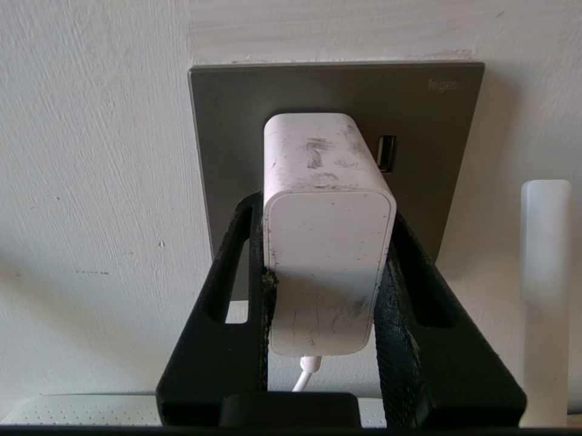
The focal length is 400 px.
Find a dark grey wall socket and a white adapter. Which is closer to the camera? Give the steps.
Dark grey wall socket: pixel (330, 91), depth ≈ 11.6 cm
White adapter: pixel (327, 242), depth ≈ 9.4 cm
Compare the depths: 9.4 < 11.6
Answer: white adapter
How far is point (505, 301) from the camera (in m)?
0.176
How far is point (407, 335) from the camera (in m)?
0.077
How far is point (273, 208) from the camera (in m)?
0.089
